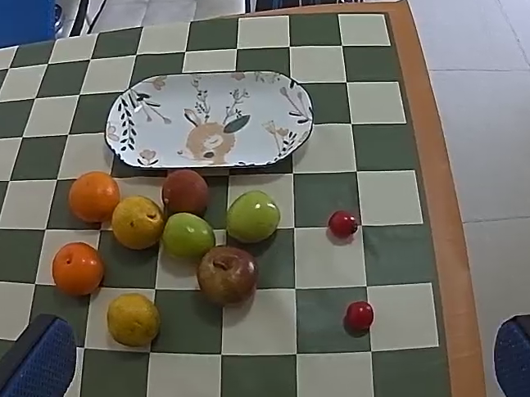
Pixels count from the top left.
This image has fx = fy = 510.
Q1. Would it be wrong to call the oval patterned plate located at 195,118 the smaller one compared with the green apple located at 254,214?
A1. yes

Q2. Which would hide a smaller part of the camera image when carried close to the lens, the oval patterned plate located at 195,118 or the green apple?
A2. the green apple

